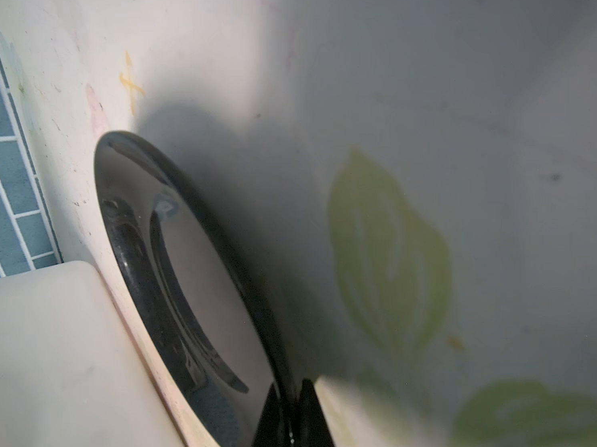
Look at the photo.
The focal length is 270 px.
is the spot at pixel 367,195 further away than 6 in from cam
no

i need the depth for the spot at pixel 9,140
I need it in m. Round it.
about 0.40 m

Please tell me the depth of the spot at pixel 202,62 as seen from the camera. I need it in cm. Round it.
about 10 cm

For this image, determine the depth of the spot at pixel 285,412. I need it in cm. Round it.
about 8 cm

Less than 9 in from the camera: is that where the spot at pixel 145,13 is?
yes

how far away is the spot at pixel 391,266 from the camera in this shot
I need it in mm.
about 69 mm

